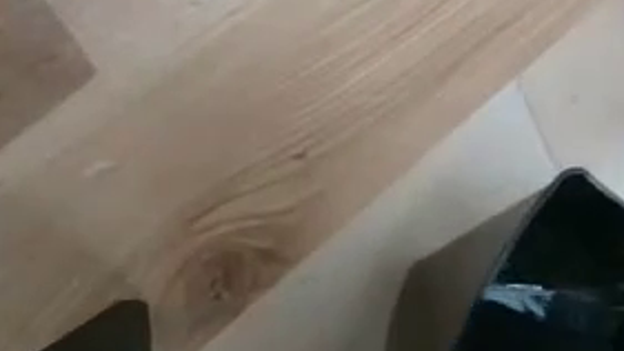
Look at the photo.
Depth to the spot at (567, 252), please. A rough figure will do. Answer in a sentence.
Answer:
I'd estimate 125 millimetres.
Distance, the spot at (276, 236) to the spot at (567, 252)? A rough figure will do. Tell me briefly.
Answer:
Around 50 millimetres, point to point.
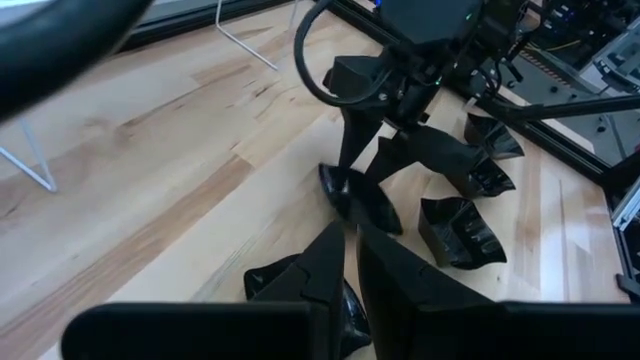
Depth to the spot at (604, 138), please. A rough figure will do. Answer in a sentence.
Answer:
I'd estimate 2947 millimetres.
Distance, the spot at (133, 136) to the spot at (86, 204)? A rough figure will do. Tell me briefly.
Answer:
Around 86 millimetres, point to point.
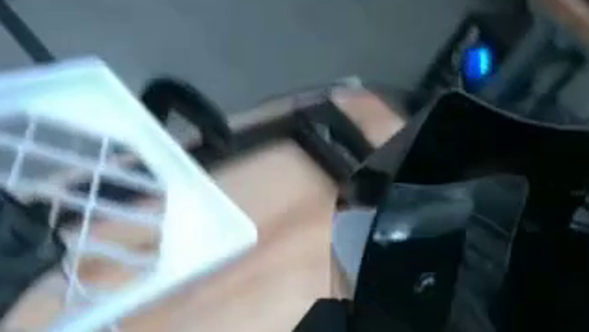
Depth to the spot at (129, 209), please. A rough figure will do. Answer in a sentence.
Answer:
I'd estimate 289 millimetres.
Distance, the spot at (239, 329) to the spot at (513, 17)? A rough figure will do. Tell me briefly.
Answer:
Around 2302 millimetres, point to point.
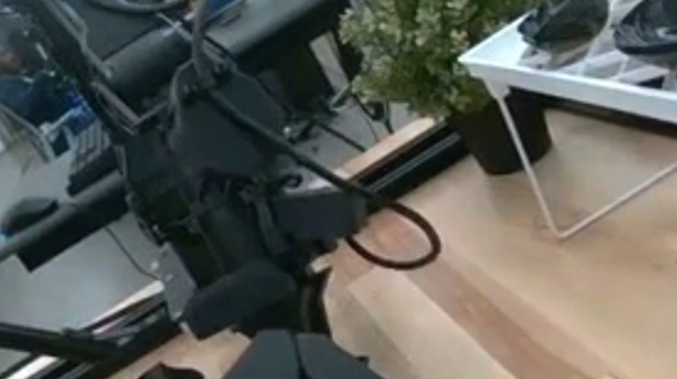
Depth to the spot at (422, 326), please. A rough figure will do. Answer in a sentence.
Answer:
I'd estimate 588 millimetres.
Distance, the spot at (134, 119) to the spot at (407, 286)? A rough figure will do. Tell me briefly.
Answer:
Around 258 millimetres, point to point.
